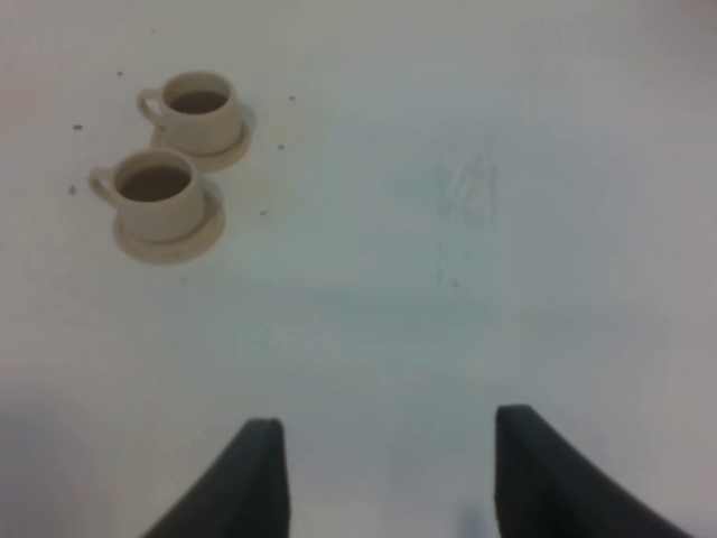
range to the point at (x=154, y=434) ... 15.3in.
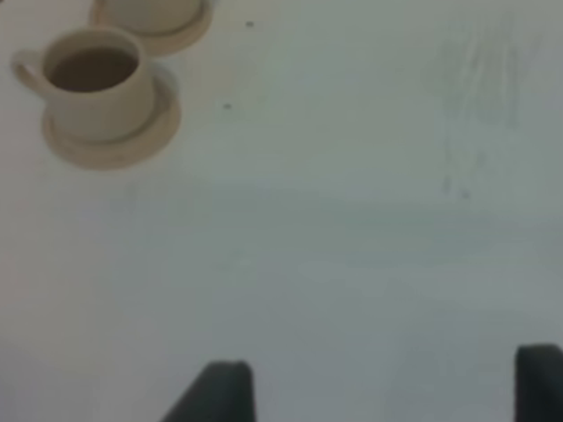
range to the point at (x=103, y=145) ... 18.4in.
